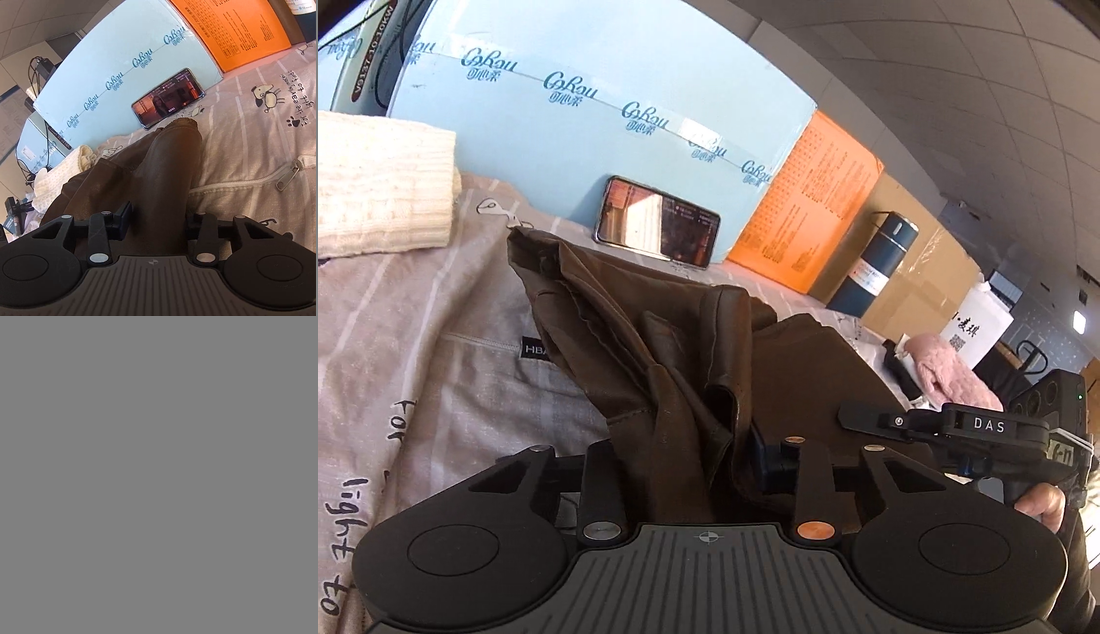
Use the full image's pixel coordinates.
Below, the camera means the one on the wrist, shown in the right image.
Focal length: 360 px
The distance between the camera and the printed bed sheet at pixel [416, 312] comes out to 14 centimeters.
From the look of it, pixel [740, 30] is 299 centimeters from the camera.
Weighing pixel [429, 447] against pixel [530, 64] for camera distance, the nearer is pixel [429, 447].
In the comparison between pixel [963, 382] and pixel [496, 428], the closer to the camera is pixel [496, 428].
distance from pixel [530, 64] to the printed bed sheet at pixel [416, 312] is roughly 25 centimeters
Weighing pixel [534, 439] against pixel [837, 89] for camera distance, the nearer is pixel [534, 439].
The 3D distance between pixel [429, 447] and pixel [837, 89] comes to 501 centimeters.
